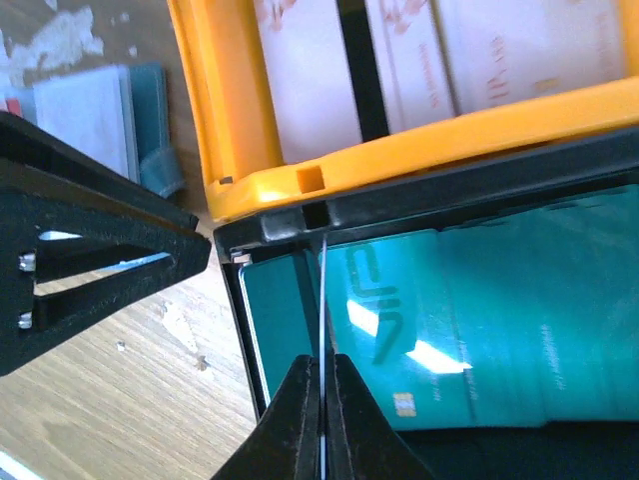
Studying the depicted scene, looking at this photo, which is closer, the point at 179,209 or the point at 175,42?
the point at 179,209

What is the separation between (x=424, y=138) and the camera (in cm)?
10.4

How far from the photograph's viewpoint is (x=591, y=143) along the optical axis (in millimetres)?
95

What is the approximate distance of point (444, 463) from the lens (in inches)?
5.84

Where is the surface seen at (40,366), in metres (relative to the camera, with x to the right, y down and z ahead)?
(-0.169, 0.075, 0.232)

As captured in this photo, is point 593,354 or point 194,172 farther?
point 194,172

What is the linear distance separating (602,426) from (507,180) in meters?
0.114

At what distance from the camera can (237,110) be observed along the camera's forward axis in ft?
0.503

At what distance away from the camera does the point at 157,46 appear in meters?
0.198

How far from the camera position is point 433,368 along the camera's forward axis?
6.30 inches

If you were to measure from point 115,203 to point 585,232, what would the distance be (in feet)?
0.560

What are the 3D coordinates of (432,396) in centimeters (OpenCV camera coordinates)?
(4.6, 6.4, 16.1)

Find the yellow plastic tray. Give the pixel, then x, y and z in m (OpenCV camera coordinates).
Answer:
(225,120), at (-0.036, -0.045, 0.146)

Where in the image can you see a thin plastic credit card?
(322,290)

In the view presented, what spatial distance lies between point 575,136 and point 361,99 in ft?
0.297

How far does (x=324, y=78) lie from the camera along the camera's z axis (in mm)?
171

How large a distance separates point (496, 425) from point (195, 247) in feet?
0.459

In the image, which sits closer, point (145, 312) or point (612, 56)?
point (612, 56)

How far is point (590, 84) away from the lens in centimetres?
14.6
